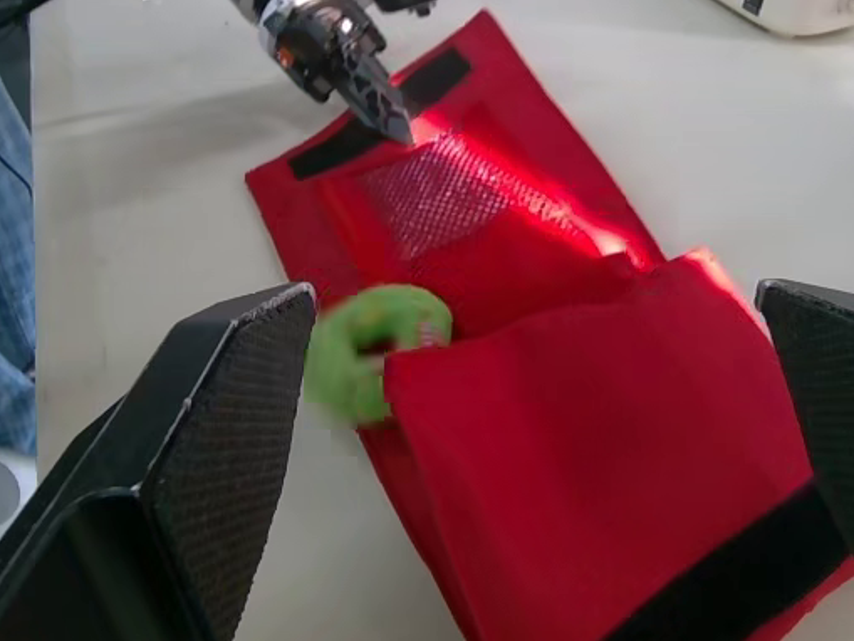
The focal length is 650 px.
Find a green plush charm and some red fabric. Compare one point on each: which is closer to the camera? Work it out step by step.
Green plush charm: pixel (385, 319), depth ≈ 27.4 cm
Red fabric: pixel (500, 213), depth ≈ 34.3 cm
Depths: 27.4 < 34.3
Answer: green plush charm
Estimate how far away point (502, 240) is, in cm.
33.3
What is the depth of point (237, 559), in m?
0.07
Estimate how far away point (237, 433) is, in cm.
7.1
